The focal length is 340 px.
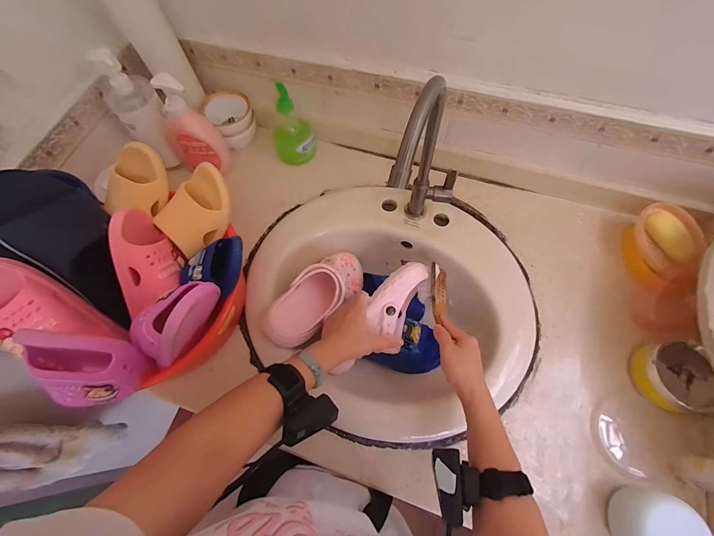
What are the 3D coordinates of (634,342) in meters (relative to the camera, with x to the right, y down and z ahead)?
(0.442, 0.119, 0.538)

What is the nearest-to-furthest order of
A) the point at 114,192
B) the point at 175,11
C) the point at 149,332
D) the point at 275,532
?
the point at 275,532, the point at 149,332, the point at 114,192, the point at 175,11

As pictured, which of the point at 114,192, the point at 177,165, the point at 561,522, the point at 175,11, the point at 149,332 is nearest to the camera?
the point at 149,332

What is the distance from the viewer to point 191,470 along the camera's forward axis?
299mm

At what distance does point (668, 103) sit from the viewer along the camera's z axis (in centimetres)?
48.4

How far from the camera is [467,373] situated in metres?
0.433

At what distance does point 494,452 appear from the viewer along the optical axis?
367mm

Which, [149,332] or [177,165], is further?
[177,165]

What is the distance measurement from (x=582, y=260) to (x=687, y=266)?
0.140 metres

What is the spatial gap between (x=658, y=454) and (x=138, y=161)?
0.865m

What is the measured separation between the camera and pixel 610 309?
0.551 m

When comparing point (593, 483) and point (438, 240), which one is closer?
point (593, 483)

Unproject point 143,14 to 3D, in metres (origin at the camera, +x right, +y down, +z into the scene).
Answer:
(-0.378, -0.447, 0.595)

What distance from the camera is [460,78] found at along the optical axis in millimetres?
562

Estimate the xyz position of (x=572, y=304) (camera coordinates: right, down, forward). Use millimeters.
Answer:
(362, 61, 566)

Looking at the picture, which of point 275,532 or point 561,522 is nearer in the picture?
point 275,532

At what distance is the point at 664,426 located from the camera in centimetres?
48.8

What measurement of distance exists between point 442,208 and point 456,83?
0.211 metres

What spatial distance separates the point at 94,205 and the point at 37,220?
63mm

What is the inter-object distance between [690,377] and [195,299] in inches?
26.58

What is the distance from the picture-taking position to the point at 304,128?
2.203 feet

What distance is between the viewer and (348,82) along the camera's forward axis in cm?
61.8

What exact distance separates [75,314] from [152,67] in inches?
19.43
